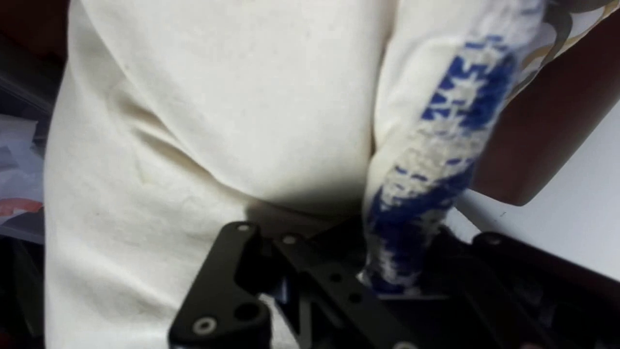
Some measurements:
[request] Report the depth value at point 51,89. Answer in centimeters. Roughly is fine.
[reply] 67 cm.
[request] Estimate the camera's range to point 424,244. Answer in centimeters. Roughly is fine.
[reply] Maybe 12 cm.
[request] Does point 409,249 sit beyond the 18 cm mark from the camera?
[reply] No.
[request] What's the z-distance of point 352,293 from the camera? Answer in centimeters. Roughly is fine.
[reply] 9 cm, roughly.
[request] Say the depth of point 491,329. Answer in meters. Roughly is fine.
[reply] Around 0.07 m.
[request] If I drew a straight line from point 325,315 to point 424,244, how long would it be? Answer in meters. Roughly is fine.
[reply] Close to 0.04 m.
